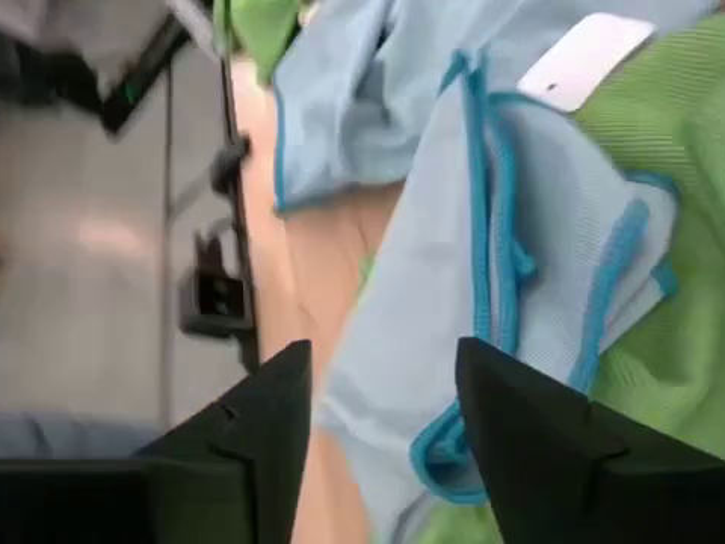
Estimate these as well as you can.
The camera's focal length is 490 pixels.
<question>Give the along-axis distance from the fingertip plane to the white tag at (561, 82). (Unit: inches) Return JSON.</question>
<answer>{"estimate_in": 5.7}</answer>
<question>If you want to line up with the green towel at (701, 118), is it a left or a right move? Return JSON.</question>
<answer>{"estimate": "right"}</answer>
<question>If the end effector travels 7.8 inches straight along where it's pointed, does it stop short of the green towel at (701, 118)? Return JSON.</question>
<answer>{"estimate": false}</answer>
